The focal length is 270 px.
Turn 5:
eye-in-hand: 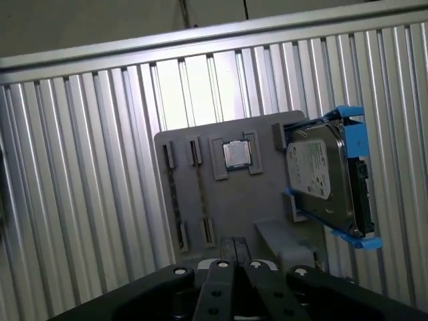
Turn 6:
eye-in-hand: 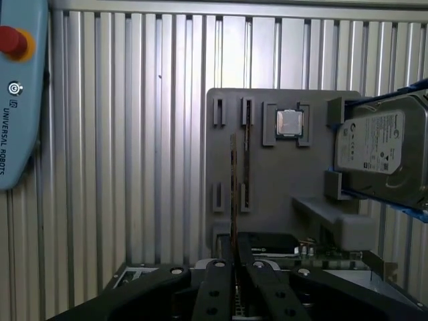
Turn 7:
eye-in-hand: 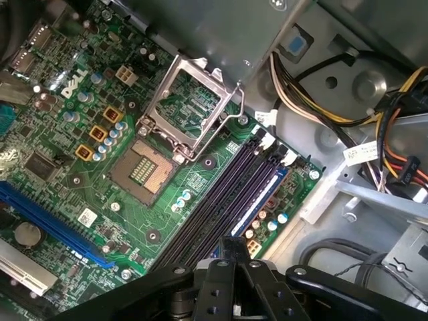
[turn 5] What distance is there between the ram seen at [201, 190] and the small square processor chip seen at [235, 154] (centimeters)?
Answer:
6.8 centimeters.
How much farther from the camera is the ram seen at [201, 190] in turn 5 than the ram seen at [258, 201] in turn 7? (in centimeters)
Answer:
17.0 centimeters.
